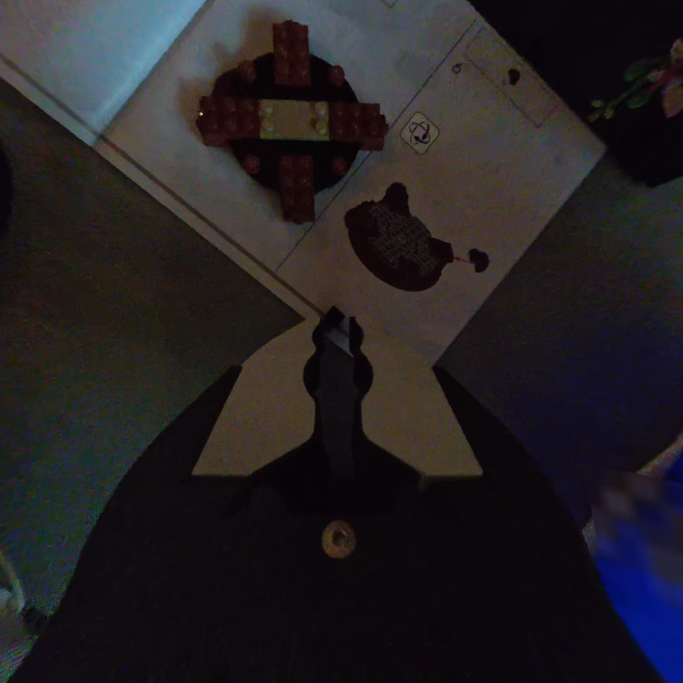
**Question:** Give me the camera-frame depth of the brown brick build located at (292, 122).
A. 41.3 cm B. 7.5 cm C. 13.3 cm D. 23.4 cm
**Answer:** C. 13.3 cm

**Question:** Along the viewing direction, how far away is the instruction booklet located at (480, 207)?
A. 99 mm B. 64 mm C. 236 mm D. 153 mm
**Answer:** D. 153 mm

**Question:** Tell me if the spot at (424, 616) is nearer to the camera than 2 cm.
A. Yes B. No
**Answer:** B. No

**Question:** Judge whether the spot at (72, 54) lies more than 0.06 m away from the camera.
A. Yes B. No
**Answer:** A. Yes

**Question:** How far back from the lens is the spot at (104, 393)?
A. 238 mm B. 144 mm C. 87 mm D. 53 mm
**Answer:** B. 144 mm

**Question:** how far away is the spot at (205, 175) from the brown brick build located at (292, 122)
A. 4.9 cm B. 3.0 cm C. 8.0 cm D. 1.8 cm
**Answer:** A. 4.9 cm

